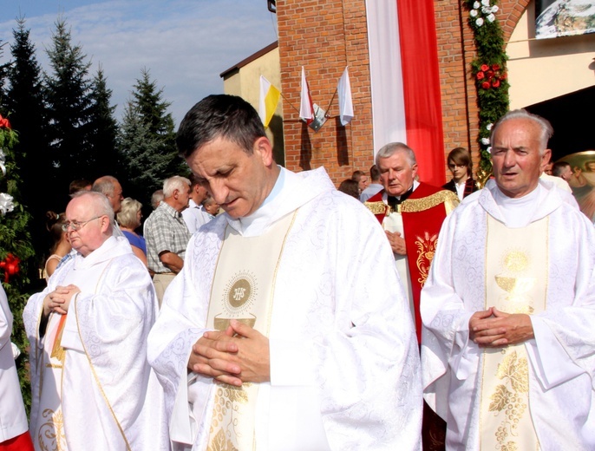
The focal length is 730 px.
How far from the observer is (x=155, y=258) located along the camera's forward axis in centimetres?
727

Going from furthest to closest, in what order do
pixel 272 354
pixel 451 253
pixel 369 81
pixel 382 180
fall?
pixel 369 81 → pixel 382 180 → pixel 451 253 → pixel 272 354

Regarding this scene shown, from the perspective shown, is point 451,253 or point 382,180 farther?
point 382,180

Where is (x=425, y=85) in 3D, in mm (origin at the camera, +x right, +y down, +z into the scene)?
(1601, -1753, 9125)

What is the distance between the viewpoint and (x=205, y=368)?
2.47 metres

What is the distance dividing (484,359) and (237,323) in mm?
1876

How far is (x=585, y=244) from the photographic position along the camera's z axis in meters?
3.78

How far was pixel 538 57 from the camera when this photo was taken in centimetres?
1072

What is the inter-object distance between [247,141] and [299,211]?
1.16 feet

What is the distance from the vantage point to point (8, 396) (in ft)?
13.0

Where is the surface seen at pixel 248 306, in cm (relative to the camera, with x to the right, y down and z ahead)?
(-18, 30, 267)

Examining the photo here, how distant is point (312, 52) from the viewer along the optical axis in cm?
1086

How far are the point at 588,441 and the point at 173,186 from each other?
15.8 ft

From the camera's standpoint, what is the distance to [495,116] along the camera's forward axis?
33.2 ft

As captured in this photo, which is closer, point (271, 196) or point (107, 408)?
point (271, 196)

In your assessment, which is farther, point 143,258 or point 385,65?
point 385,65

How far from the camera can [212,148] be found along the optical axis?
8.23ft

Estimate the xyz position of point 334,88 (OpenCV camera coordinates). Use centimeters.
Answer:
(55, -203, 1082)

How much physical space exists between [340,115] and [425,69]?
171 cm

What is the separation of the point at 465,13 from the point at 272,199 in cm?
845

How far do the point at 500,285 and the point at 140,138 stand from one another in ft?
94.1

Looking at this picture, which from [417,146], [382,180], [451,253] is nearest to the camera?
[451,253]

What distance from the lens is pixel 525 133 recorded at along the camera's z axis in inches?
151
